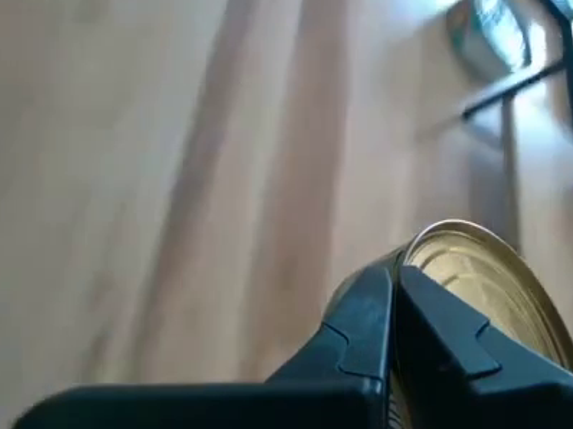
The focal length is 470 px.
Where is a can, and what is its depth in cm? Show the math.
Pixel: (490, 41)
Edge pixels: (461, 0), (513, 69)
Size in pixels = sqrt((513 - 461)**2 + (69 - 0)**2) = 86 px
Actual size ~ 7.3 cm
Depth = focal length * actual size / size in pixels = 470 * 7.3 / 86 = 39.9 cm
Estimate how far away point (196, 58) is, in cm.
22.8
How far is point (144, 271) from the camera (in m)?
0.185
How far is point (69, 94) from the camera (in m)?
0.184
